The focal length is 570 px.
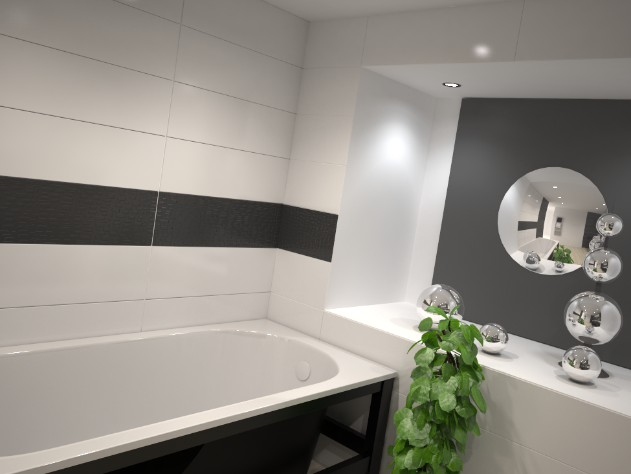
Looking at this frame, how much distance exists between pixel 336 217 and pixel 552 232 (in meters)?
1.21

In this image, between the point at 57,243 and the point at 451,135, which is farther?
the point at 451,135

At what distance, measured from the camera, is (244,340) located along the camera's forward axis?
10.8 feet

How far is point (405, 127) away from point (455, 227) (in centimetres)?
72

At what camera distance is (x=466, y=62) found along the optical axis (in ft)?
9.06

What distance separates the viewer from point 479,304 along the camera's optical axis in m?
3.56

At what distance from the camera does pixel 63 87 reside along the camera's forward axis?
2.46 meters

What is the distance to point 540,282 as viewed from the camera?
332 centimetres

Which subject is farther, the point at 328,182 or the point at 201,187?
the point at 328,182

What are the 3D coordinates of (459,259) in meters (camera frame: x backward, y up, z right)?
(-3.66, -0.15, 0.91)

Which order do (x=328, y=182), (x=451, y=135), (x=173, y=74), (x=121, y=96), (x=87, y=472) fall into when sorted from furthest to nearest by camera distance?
(x=451, y=135) > (x=328, y=182) > (x=173, y=74) > (x=121, y=96) > (x=87, y=472)

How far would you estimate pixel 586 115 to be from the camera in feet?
10.4

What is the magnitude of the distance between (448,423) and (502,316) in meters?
1.22

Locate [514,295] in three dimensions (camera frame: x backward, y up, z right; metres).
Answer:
(-3.42, -0.35, 1.18)

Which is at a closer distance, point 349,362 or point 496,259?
point 349,362

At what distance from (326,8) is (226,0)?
1.81ft

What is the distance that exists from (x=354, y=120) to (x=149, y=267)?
138cm

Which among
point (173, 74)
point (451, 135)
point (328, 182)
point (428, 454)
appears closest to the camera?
point (428, 454)

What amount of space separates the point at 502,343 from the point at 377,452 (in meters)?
0.84

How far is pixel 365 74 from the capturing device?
127 inches

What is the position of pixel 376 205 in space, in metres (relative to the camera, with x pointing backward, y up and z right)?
(-3.52, 0.19, 0.37)

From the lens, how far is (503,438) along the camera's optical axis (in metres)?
2.60

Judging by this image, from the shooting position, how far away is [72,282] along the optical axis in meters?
2.65
